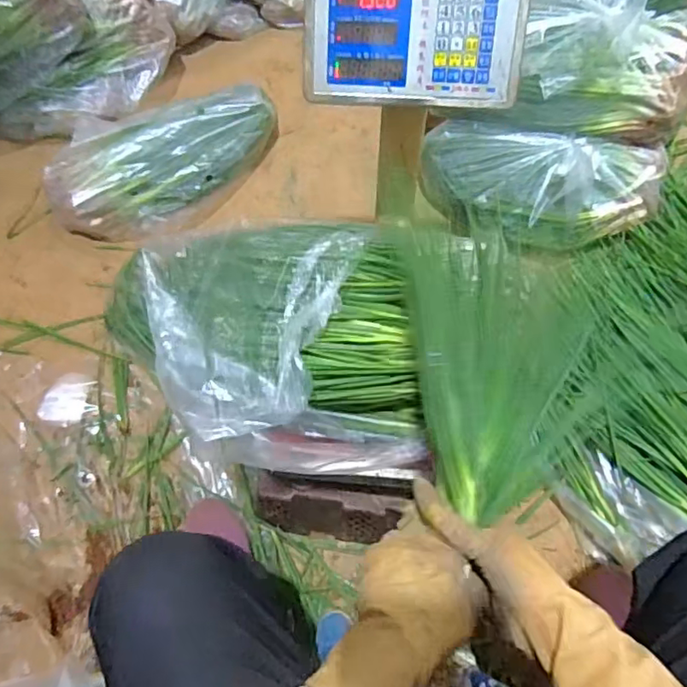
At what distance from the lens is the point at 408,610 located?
379 mm

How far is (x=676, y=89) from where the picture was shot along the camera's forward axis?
87.4 centimetres

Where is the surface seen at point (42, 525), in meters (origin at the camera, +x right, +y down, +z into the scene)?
(-0.440, 0.261, 0.844)

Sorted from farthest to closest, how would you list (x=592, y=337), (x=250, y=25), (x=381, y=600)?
(x=250, y=25)
(x=592, y=337)
(x=381, y=600)

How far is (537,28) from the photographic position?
3.027 feet

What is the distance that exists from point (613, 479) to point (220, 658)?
0.616 m

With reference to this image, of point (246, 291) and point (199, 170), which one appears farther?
point (199, 170)

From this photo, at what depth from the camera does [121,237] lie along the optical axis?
3.514 ft

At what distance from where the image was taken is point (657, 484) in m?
0.808

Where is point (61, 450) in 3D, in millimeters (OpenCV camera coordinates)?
(-445, 166, 903)

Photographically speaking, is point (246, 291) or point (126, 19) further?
point (126, 19)

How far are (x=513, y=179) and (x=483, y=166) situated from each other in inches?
2.42

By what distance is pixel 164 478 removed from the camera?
88.1cm

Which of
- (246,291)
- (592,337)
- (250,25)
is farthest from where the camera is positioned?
(250,25)

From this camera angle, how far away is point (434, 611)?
1.260ft

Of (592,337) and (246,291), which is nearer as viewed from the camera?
(246,291)

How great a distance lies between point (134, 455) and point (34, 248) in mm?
484

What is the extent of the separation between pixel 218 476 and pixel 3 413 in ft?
1.242

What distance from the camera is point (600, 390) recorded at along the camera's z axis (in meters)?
0.856

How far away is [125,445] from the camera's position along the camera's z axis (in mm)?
906

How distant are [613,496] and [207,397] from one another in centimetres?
61.6

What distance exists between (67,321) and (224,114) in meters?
0.491

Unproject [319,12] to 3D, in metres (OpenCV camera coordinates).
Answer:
(-0.027, -0.359, 0.581)
